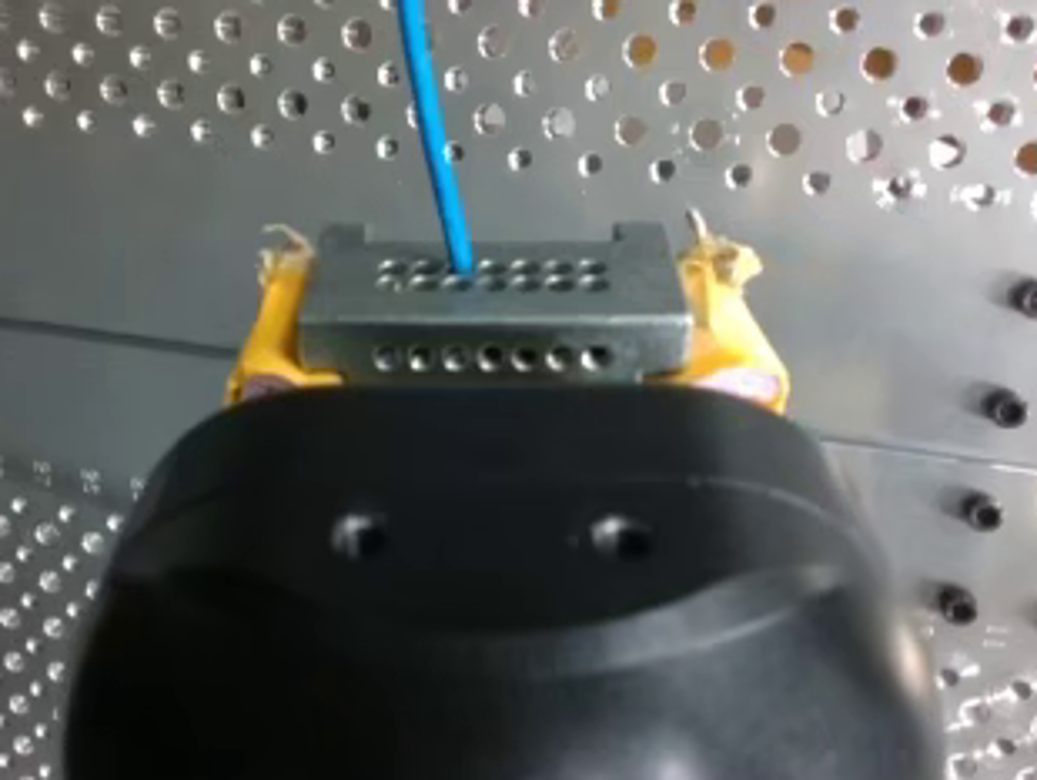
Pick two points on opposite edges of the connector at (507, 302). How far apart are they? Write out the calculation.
Physical size ≈ 4.7 cm
Edge pixels: (302, 302), (684, 302)
Size in the image = 684 - 302 = 382 px
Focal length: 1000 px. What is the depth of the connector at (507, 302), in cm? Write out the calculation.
Depth = focal length · physical size / size in the image = 1000 · 4.7 / 382 = 12.3 cm
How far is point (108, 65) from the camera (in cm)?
31.1
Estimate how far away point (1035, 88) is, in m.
0.247
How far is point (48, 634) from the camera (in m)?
0.392
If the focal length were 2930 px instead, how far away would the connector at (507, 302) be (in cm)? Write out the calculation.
Depth = focal length · physical size / size in the image = 2930 · 4.7 / 382 = 36.0 cm
